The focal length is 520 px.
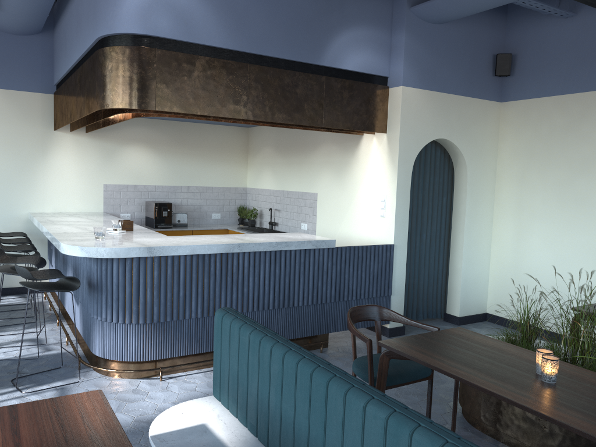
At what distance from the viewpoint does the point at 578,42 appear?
17.7ft

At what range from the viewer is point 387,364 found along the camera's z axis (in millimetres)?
2993

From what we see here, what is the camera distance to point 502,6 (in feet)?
19.9

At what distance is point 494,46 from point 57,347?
575 cm

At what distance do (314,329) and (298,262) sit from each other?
2.33ft

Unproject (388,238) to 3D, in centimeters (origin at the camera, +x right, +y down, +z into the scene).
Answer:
(98, 17, 559)

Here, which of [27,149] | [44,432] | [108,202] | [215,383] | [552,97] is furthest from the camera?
[108,202]

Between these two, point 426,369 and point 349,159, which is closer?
point 426,369

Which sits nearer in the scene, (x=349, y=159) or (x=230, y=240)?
(x=230, y=240)

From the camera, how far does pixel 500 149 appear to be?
245 inches

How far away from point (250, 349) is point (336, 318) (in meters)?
2.82

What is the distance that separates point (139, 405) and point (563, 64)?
533 cm

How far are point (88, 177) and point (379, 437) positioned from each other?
6550mm

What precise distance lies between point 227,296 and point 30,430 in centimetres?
272

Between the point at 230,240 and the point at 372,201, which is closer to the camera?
the point at 230,240

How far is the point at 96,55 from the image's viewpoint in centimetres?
437

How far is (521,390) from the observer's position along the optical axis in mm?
2357

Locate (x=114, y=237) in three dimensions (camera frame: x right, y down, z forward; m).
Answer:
(-1.64, 0.12, 4.61)

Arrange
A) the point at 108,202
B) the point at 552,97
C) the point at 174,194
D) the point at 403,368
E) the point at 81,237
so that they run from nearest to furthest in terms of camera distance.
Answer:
the point at 403,368 → the point at 81,237 → the point at 552,97 → the point at 108,202 → the point at 174,194

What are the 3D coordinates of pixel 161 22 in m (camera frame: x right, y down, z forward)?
(-1.12, -1.65, 4.23)

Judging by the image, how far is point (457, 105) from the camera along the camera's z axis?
5824 mm

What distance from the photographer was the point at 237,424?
257cm

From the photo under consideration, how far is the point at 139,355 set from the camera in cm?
420
